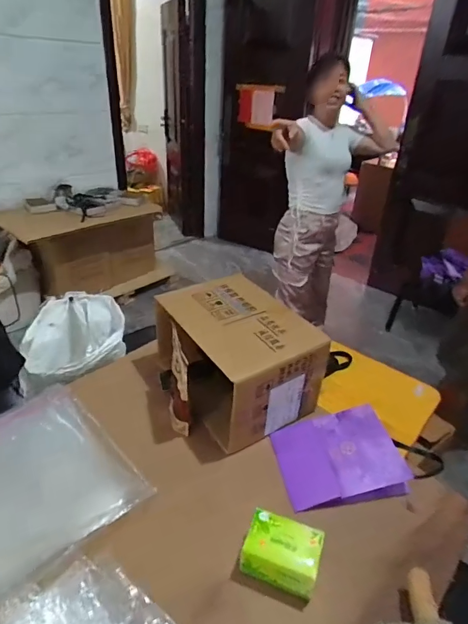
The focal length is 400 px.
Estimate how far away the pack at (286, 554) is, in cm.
72.1
